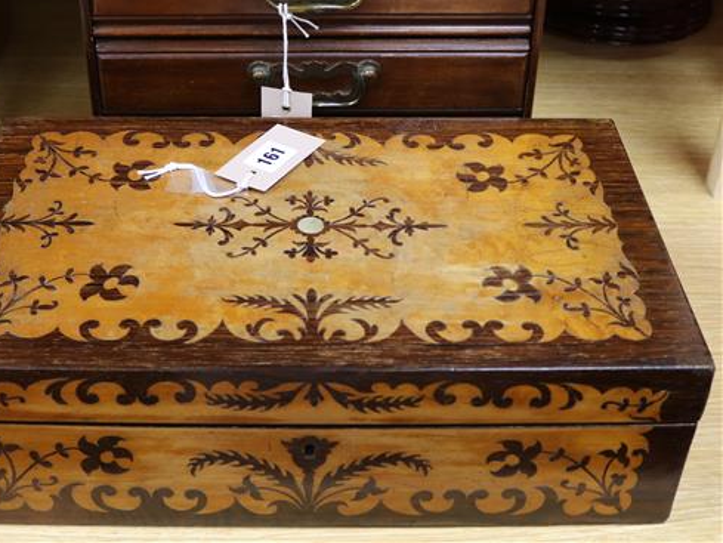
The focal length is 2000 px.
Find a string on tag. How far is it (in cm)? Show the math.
Pixel: (198, 179)
Opposite edges: (139, 170), (247, 188)
Size in the image = sqrt((247 - 139)^2 + (188 - 170)^2) = 109 px
Actual size ≈ 6.6 cm
Depth = focal length * actual size / size in the image = 2000 * 6.6 / 109 = 121.1 cm
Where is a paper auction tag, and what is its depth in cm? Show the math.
Pixel: (271, 157)
Opposite edges: (219, 176), (321, 138)
Size in the image = sqrt((321 - 219)^2 + (176 - 138)^2) = 109 px
Actual size ≈ 6.7 cm
Depth = focal length * actual size / size in the image = 2000 * 6.7 / 109 = 122.9 cm
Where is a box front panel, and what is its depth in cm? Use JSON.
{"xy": [309, 475], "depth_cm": 111.9}
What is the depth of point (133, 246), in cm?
115.0
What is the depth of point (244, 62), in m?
1.357
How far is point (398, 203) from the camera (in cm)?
118.6
